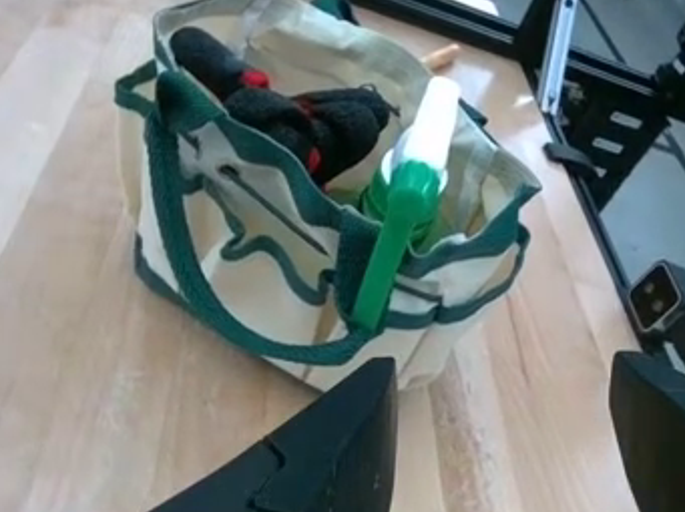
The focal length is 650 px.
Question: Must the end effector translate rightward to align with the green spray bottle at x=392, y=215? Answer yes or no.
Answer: no

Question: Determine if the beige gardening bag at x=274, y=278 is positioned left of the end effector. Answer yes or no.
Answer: yes

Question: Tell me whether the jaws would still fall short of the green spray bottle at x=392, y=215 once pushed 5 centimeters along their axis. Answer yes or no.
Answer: yes

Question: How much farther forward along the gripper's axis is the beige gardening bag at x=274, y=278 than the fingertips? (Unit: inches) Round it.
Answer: 6 inches

